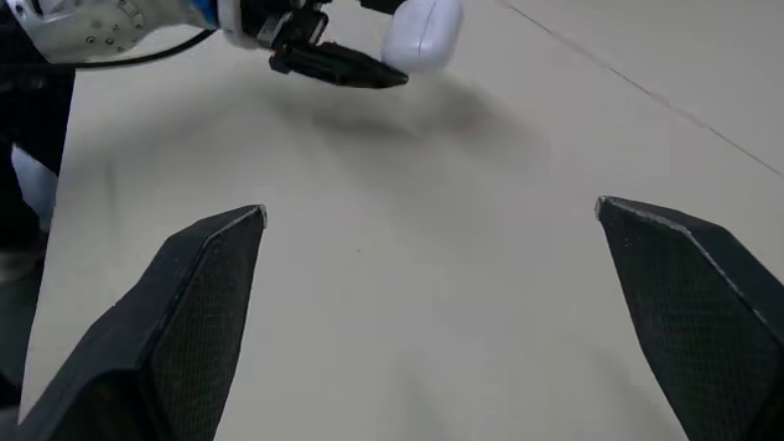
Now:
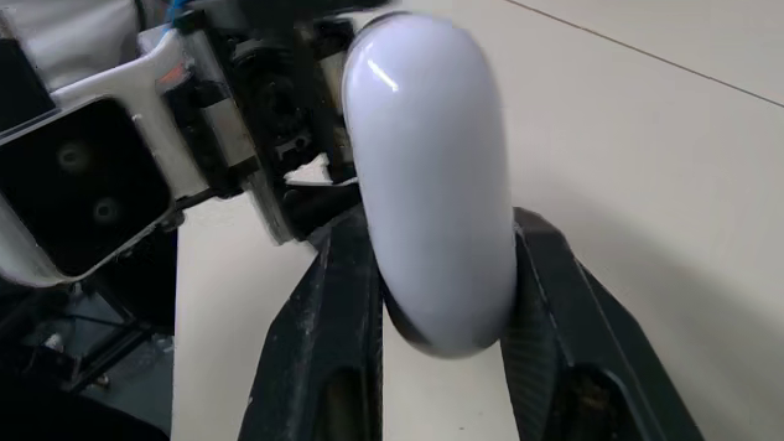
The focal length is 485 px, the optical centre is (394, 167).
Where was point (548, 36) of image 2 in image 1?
[483, 5]
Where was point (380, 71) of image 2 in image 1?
out of view
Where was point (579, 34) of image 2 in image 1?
[509, 10]
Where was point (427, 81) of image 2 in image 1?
out of view
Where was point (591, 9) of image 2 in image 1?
out of view
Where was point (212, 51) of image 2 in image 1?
out of view
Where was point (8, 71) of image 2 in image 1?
out of view
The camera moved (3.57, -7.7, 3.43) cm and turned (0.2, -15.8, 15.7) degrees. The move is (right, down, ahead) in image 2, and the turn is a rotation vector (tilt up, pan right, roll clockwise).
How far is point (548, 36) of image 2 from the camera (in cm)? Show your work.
In image 1: (483, 5)
Lens distortion: small
Corrected for the turn = (483, 5) rotated by (-0.2, 15.8, -15.7) degrees = (577, -45)
Parallax in y = -45 - 36 = -81 px
Pixels from centre = -45 - 167 = -212 px
Depth = (focal length * move down - pixels from centre * move ahead) / parallax = (485 * (-7.7) - (-212) * 3.43) / (-81) = (-3734.5 - (-727.16)) / (-81) = -3007.34 / (-81) = 37.1 cm
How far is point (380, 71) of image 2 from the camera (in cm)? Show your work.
In image 1: out of view, so can't triangulate
Depth by eye ≈ 6.6 cm
